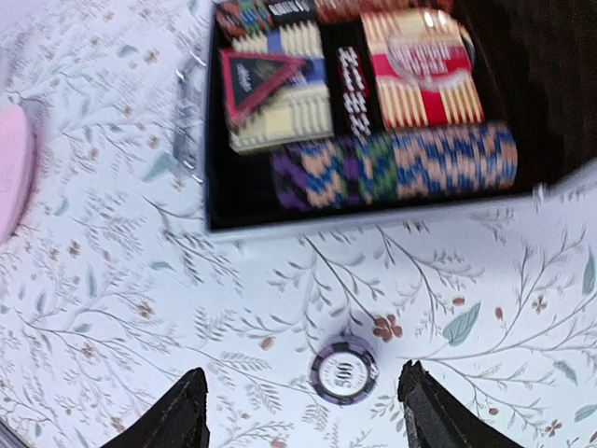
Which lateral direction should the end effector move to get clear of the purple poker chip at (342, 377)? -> Left.
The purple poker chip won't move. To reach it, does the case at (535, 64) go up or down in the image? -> Down.
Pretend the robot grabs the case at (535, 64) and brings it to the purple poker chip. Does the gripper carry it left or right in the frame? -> Left.
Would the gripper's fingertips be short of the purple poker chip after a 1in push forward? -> Yes.
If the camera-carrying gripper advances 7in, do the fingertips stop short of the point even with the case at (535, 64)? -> No.
